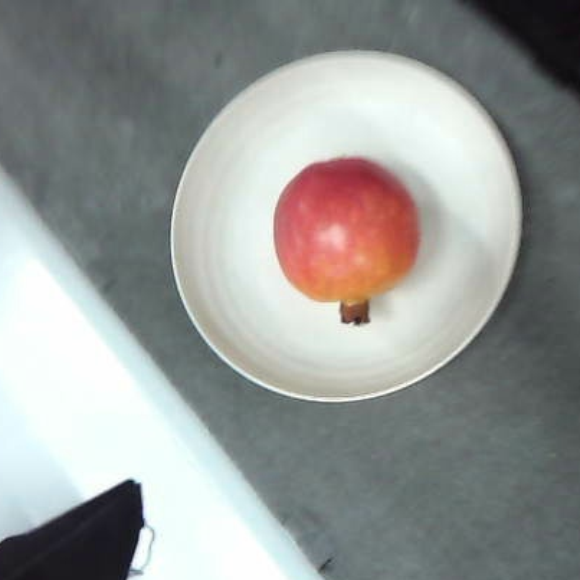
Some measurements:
With 12 o'clock as straight ahead, which is closer to the direction of the white plate near [379, 107] for a viewer in front of the camera looking back at it: 3 o'clock or 9 o'clock?
9 o'clock

Which would use up more space in a suitcase: the white plate near [379, 107] or the pomegranate?
The white plate

If a gripper can open just wide enough to grasp the white plate near [379, 107], can it open wide enough to grasp the pomegranate?
Yes

